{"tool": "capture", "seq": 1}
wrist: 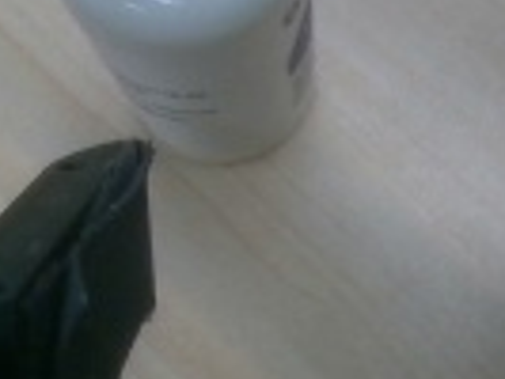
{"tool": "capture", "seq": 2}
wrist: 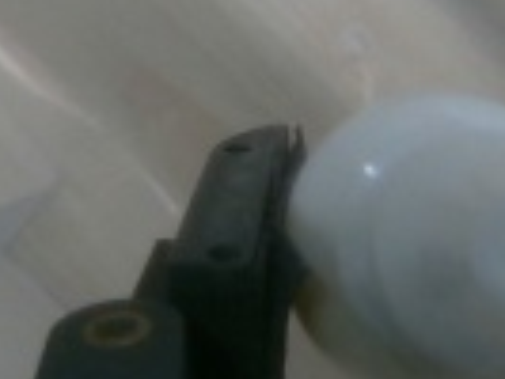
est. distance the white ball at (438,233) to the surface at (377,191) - 0.7 centimeters
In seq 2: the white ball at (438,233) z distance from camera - 7.3 centimeters
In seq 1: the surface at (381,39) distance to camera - 14.2 centimeters
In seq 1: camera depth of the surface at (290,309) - 13.4 centimeters
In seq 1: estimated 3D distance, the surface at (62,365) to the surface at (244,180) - 6.9 centimeters
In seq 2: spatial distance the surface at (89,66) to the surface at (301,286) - 7.7 centimeters
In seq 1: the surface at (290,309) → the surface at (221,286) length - 1.2 centimeters
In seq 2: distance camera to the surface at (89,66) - 14.6 centimeters
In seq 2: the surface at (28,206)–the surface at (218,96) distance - 4.0 centimeters
